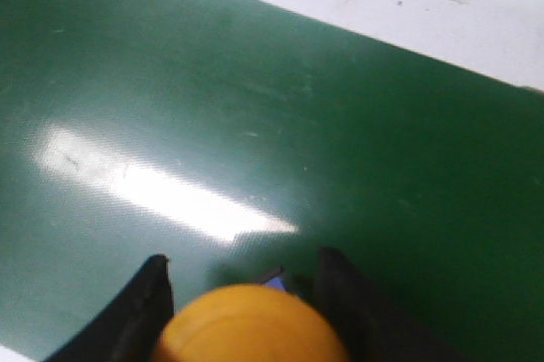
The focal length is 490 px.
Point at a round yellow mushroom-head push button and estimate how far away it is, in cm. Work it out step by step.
Position in the image: (247, 346)
Opposite edges: (156, 346), (343, 346)
Apparent size = 343 − 156 = 187 px
Real size ≈ 3.3 cm
Distance from the camera = focal length × real size / apparent size = 490 × 3.3 / 187 = 8.6 cm
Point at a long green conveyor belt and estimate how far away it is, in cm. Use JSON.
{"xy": [123, 110], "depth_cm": 18.6}
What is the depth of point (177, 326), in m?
0.090
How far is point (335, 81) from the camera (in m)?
0.180
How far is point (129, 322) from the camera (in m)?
0.084
